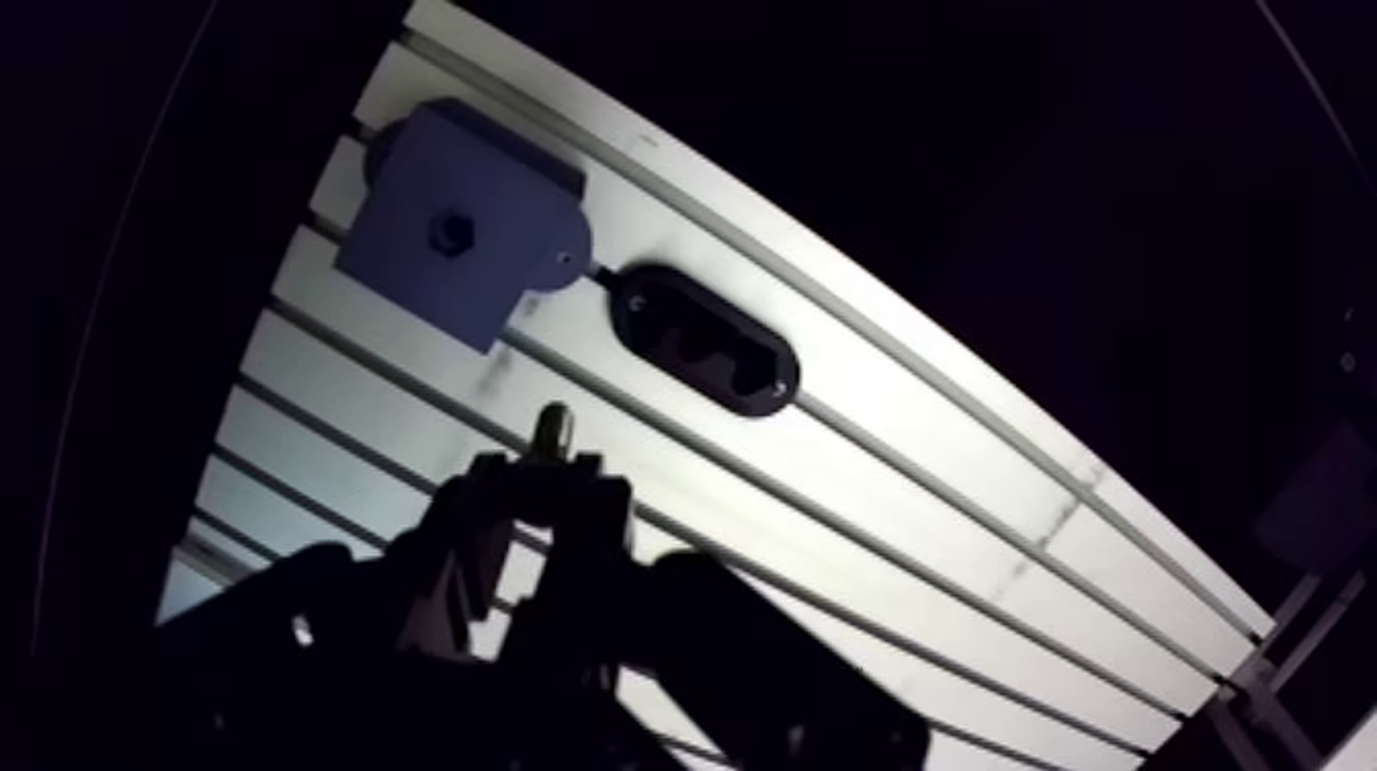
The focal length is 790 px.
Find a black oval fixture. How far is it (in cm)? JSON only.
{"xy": [685, 331], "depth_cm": 35.1}
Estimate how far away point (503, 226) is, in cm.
29.0
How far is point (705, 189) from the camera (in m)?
0.36
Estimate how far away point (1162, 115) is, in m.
1.25
